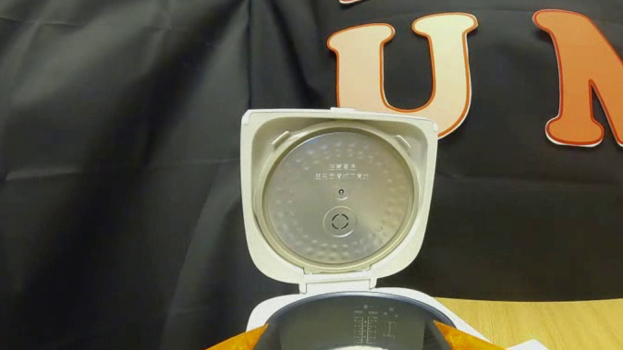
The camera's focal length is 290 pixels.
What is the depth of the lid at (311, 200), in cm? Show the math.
Actual size ≈ 22.8 cm
Edge pixels: (242, 200), (430, 200)
Size in the image = 430 - 242 = 188 px
Distance from the camera = focal length * actual size / size in the image = 290 * 22.8 / 188 = 35.2 cm
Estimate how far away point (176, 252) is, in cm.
58.9
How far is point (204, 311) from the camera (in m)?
0.612
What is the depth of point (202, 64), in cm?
63.2
